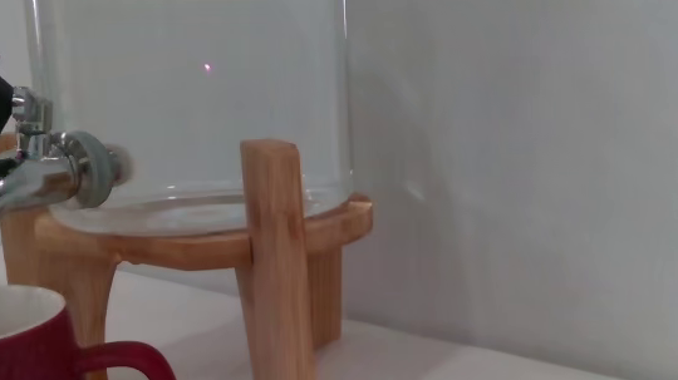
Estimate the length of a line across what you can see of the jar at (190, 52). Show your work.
Physical size ≈ 14.4 cm
Edges: (32, 59), (344, 47)
Size in the image = √((344 − 32)² + (59 − 47)²) = 312 px
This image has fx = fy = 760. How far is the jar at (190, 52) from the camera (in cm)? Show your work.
Distance from the camera = focal length × physical size ÷ size in the image = 760 × 14.4 ÷ 312 = 35.1 cm
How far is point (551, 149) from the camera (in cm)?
43.2
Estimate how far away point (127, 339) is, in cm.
51.6
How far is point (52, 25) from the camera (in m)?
0.334
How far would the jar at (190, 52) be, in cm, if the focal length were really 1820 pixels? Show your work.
Distance from the camera = focal length × physical size ÷ size in the image = 1820 × 14.4 ÷ 312 = 84.0 cm
